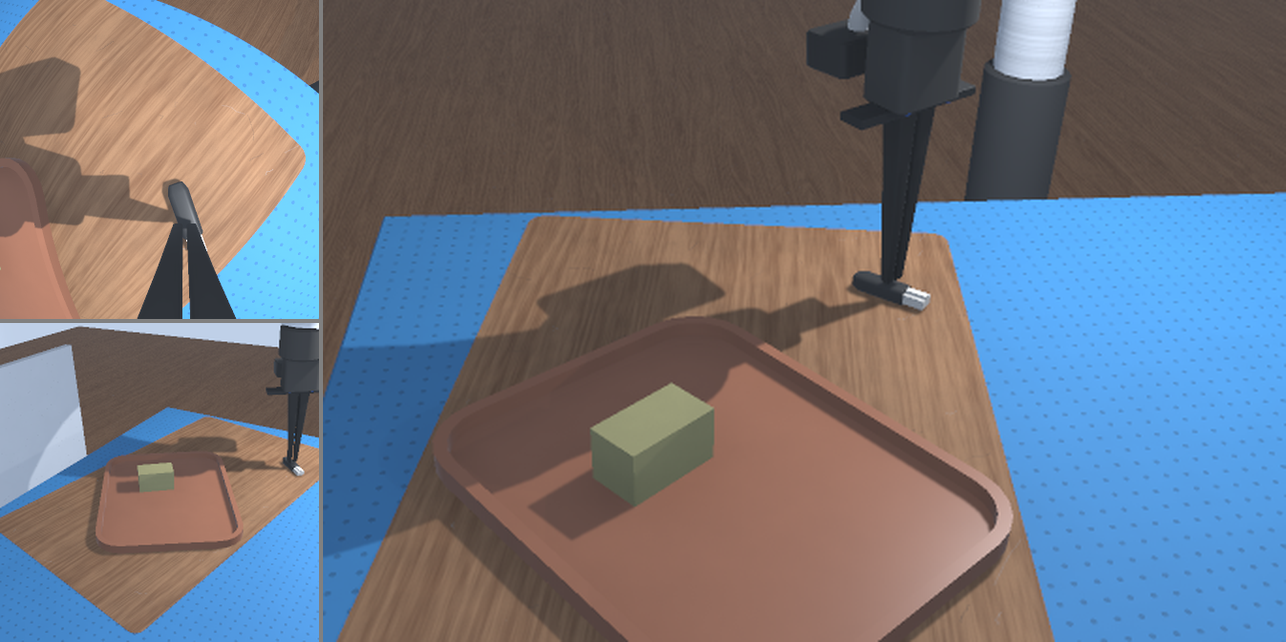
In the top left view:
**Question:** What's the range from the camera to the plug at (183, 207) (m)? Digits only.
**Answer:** 0.138

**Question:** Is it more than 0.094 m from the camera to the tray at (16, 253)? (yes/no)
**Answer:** yes

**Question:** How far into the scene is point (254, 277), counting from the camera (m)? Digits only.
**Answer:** 0.145

